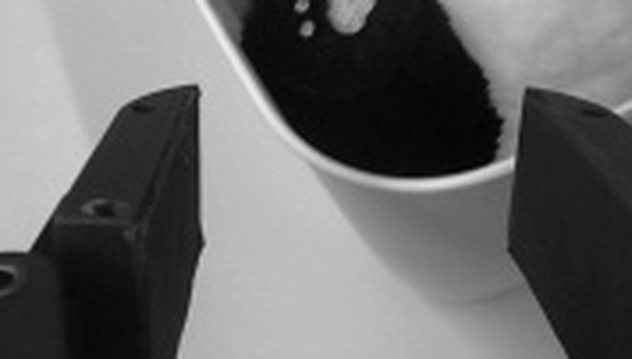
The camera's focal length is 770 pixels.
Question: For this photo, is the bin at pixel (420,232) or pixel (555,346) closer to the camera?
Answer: the bin at pixel (420,232)

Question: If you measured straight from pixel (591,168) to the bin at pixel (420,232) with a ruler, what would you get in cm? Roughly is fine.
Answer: 9 centimeters

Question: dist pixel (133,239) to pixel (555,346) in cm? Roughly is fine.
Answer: 22 centimeters

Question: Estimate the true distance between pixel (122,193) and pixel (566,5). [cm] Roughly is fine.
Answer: 15 centimeters

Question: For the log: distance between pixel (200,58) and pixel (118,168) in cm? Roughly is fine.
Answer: 26 centimeters

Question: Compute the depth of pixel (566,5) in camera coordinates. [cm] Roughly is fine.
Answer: 19 centimeters

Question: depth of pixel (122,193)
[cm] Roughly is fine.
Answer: 8 centimeters

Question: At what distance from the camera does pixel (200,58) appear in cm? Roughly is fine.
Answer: 34 centimeters

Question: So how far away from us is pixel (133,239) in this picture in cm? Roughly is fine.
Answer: 7 centimeters

